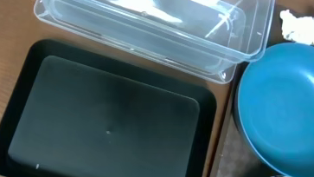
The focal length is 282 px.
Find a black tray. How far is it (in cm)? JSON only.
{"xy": [106, 123], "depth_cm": 40.2}
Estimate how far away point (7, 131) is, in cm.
37.5
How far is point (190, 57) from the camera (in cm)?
41.3
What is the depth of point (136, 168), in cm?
39.3
